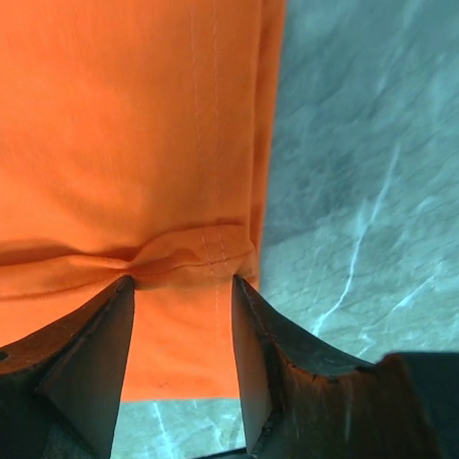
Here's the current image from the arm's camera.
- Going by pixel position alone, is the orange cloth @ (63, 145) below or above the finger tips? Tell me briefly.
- The orange cloth @ (63, 145) appears above the finger tips in the photo.
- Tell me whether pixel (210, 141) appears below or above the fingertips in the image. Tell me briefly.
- In the image, pixel (210, 141) is above the fingertips.
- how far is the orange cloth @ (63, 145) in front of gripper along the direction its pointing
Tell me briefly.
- The approach depth from the fingertips to the orange cloth @ (63, 145) is about 0.8 inches.
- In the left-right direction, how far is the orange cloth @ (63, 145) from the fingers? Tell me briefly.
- The TCP must translate sideways to align with the orange cloth @ (63, 145), by 1.5 inches left.
